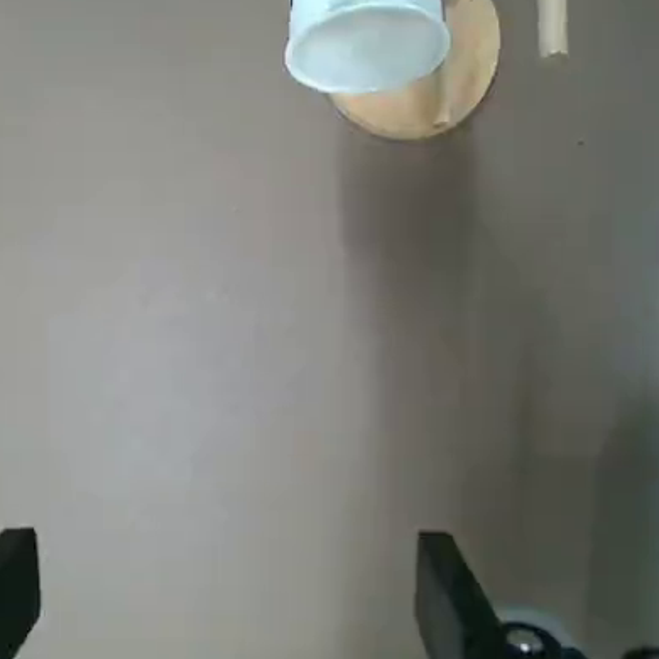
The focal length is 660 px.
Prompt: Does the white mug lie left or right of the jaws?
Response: Right

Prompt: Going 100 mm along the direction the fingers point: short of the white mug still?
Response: Yes

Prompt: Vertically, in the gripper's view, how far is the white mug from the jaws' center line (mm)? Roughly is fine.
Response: Up 187 mm

